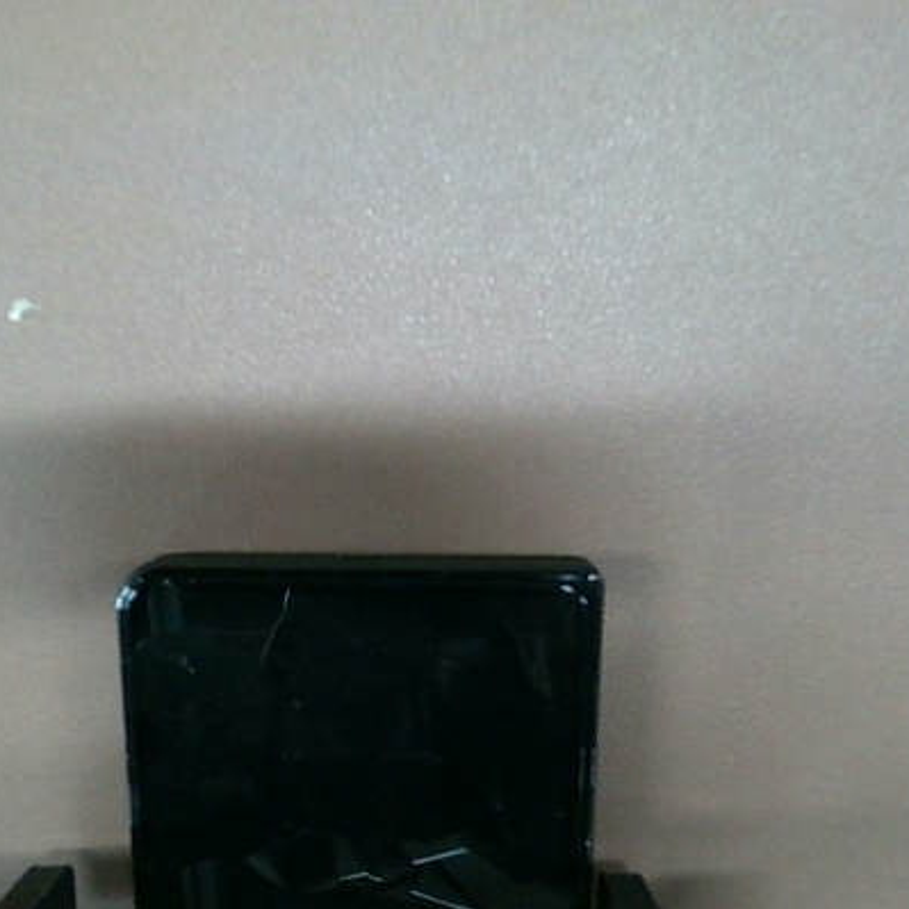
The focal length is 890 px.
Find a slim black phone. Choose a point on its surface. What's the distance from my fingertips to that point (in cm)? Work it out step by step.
Where the fingertips would meet: at (339, 890), depth: about 16.4 cm
Slim black phone: at (358, 734), depth: about 13.0 cm
Ahead = object depth - fingertip depth = 13.0 - 16.4 = -3.4 cm
Right of the fingertips: about 0.5 cm
Down from the fingertips: about -3.6 cm
Distance = sqrt(ahead^2 + right^2 + down^2) = sqrt((-3.4)^2 + 0.5^2 + (-3.6)^2) = 5.0 cm
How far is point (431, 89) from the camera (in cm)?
12.2
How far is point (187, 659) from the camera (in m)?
0.128
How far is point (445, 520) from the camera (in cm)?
13.5
